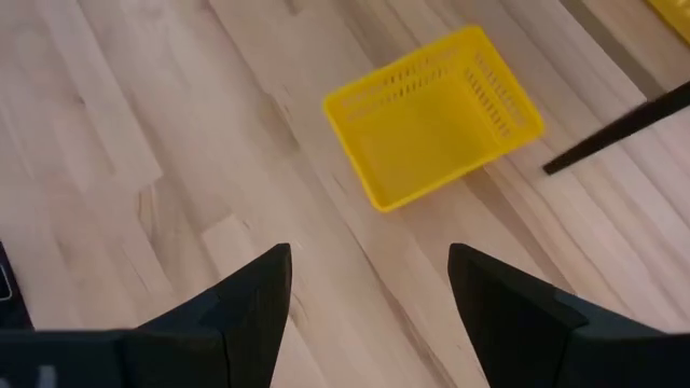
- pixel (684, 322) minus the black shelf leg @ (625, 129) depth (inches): 3
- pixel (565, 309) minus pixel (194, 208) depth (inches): -12
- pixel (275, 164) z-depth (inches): 14
